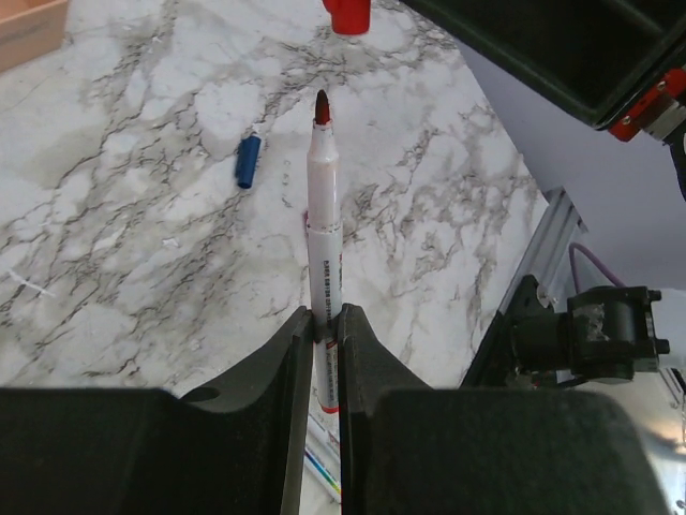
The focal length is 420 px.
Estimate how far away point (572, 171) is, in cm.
64.0
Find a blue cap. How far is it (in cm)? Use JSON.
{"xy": [249, 149], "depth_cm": 31.8}
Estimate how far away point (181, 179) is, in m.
0.29
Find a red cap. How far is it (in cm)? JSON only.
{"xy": [344, 20], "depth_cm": 11.1}
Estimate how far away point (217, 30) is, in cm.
33.6
